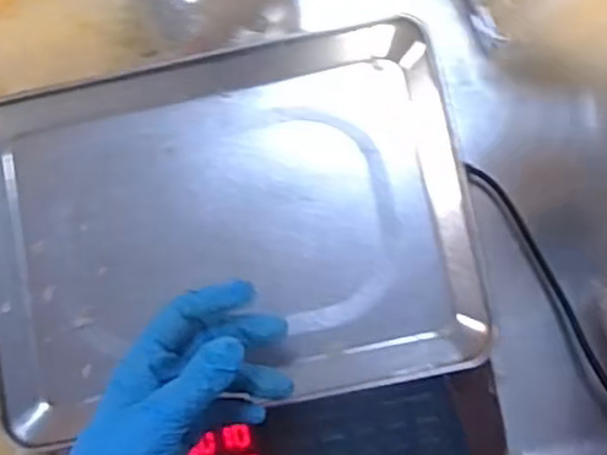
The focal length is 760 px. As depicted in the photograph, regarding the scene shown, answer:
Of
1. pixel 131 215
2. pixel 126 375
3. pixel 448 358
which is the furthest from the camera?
pixel 131 215

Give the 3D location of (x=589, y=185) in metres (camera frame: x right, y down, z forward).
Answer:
(0.244, -0.036, 0.644)

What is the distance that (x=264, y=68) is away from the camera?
1.749 ft

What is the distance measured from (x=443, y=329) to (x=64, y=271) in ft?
0.843

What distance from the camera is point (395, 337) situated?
19.54 inches

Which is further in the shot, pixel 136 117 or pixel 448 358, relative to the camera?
pixel 136 117

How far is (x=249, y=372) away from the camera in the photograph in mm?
437

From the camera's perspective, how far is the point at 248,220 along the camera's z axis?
1.703 feet

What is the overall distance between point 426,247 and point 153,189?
18.9cm

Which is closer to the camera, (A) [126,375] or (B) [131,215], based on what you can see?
(A) [126,375]

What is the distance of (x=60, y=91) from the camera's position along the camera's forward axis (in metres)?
0.535

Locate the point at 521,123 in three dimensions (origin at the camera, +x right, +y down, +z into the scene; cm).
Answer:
(17.7, -8.5, 61.2)

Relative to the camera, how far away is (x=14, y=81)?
0.611 meters

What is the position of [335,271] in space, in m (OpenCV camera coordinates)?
(0.021, 0.029, 0.511)

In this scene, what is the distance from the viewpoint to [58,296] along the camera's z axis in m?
0.523

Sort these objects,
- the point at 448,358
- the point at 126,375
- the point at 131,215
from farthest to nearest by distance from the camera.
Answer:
the point at 131,215 > the point at 448,358 > the point at 126,375

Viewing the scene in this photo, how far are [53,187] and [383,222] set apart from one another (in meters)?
0.229

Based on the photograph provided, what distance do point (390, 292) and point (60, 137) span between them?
0.828 ft

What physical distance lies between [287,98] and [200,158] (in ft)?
0.240

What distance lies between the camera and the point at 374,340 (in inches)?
19.68

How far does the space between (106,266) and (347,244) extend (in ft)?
0.540

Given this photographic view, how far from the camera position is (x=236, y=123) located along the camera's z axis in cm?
52.7
